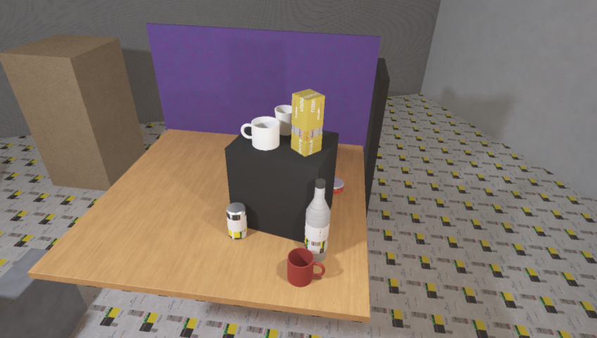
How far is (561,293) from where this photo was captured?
224.3cm

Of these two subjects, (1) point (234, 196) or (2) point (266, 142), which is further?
(1) point (234, 196)

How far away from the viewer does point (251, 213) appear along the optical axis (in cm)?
126.4

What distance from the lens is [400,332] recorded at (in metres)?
1.988

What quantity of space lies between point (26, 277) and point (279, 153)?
143.0 centimetres

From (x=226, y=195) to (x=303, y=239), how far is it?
410mm

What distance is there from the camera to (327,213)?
1.090 meters

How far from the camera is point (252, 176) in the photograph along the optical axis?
117.5cm

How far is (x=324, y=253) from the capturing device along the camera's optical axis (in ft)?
3.861

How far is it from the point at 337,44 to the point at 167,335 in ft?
5.725

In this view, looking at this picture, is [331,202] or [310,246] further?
[331,202]

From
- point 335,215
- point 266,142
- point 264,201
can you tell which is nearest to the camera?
point 266,142

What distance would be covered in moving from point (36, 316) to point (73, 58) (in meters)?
1.648

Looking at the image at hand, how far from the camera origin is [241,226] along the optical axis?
1227mm

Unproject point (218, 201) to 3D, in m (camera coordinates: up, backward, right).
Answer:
(-0.132, -1.436, -0.321)

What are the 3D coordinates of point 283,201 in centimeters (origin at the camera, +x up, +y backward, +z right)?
(-10.6, -118.5, -5.0)

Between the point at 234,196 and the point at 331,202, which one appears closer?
the point at 234,196

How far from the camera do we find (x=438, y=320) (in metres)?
2.057

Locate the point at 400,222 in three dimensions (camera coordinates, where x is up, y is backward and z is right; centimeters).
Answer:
(-41.7, -276.3, 79.3)

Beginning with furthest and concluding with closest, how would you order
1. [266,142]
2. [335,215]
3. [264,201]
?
1. [335,215]
2. [264,201]
3. [266,142]

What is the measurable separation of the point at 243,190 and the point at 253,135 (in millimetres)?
202

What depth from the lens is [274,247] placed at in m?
1.233

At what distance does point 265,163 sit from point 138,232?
21.71 inches
